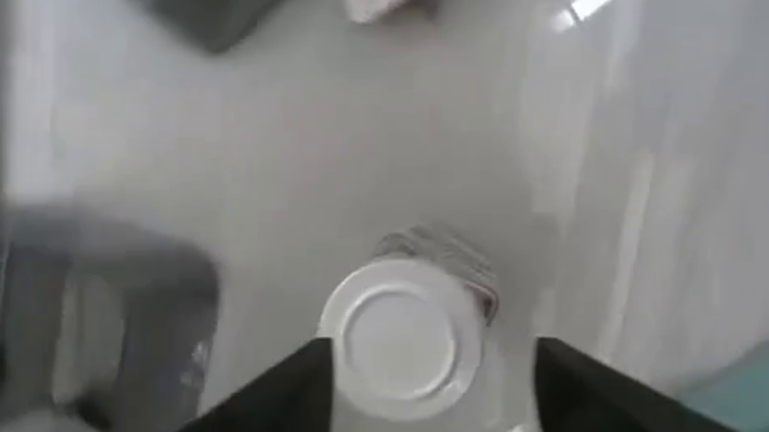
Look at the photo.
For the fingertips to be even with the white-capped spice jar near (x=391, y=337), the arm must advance 2.7 cm.
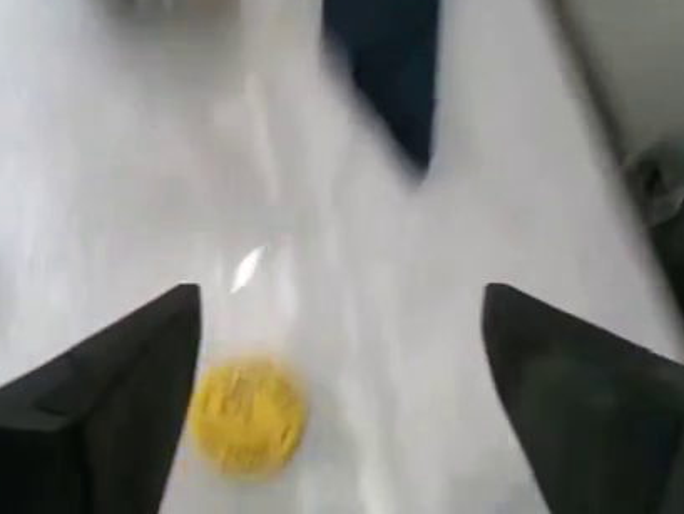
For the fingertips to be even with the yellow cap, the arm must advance 8.3 cm.
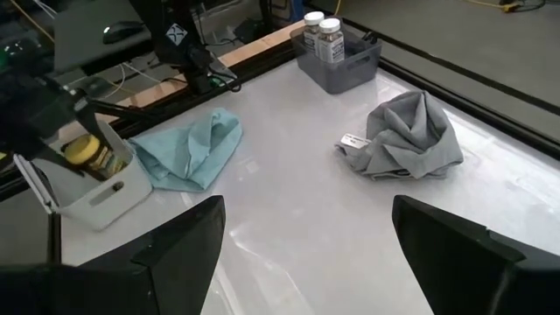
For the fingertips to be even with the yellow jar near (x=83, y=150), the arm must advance 29.2 cm.
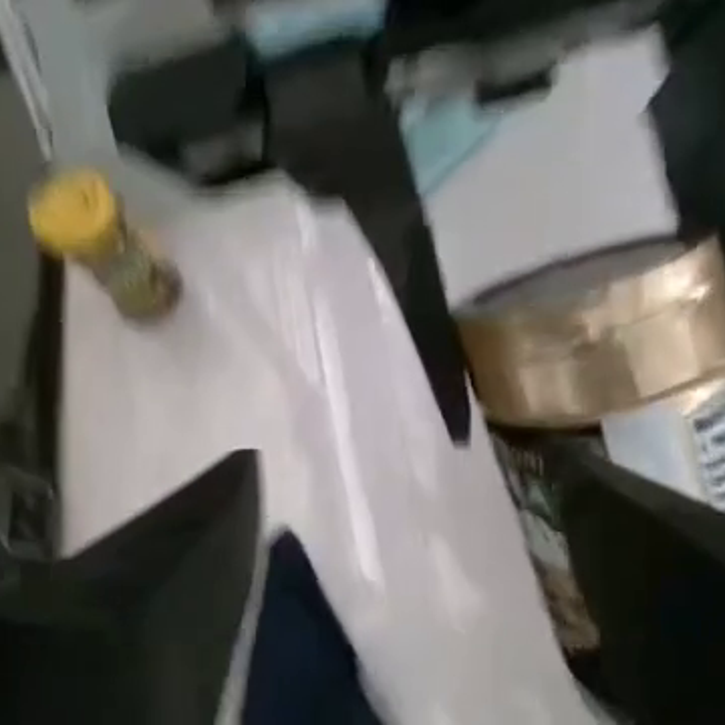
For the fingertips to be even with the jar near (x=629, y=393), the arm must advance 1.9 cm.
